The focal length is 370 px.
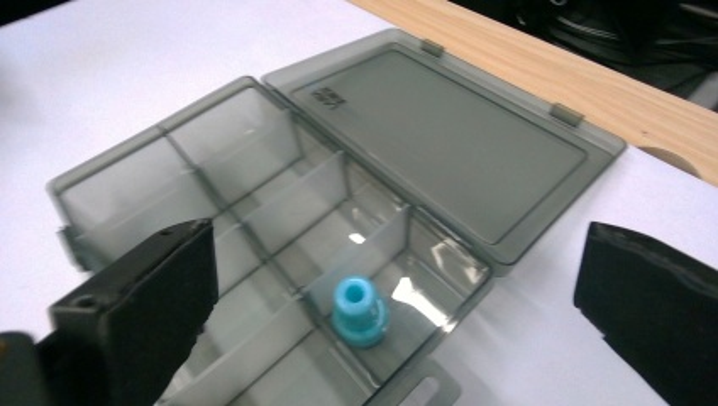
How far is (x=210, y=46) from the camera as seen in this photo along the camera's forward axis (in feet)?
1.117

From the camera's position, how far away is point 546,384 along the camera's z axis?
0.533 ft

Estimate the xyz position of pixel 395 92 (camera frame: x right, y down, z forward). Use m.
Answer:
(0.027, -0.081, 0.270)

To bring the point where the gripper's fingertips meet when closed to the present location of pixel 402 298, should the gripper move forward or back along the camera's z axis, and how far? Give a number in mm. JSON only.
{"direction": "forward", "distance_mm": 76}

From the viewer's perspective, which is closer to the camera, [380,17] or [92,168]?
[92,168]

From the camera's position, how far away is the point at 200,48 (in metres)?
0.340

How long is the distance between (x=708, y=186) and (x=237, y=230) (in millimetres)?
265

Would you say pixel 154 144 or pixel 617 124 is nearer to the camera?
pixel 154 144

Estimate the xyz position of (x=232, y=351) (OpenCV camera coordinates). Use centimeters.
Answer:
(-4.8, 5.7, 14.0)

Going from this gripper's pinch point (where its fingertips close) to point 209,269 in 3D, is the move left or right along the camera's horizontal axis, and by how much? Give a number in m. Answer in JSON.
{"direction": "left", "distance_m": 0.042}

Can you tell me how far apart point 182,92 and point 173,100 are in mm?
11

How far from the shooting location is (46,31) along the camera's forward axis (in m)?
0.385

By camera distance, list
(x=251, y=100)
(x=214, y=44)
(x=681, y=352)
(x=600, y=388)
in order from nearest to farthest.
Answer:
(x=681, y=352) < (x=600, y=388) < (x=251, y=100) < (x=214, y=44)

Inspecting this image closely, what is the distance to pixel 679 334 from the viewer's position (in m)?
0.064

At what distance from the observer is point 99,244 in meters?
0.182

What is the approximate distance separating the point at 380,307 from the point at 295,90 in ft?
0.551

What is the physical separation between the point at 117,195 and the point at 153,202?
0.049m

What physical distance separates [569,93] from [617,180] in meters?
0.110

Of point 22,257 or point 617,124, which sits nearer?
point 22,257

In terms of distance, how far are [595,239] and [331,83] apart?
227 millimetres

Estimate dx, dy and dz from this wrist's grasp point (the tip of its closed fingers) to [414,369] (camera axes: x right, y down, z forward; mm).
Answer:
(12, 56, 24)

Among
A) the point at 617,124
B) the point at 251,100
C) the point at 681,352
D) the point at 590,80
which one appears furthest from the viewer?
the point at 590,80

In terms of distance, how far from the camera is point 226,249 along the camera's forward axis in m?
0.177

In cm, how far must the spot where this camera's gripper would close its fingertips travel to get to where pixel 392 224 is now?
5.9

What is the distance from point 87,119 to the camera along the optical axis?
0.969 feet

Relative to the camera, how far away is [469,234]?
0.184 meters

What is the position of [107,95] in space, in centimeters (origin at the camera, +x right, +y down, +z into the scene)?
(-21.3, -9.1, 31.1)
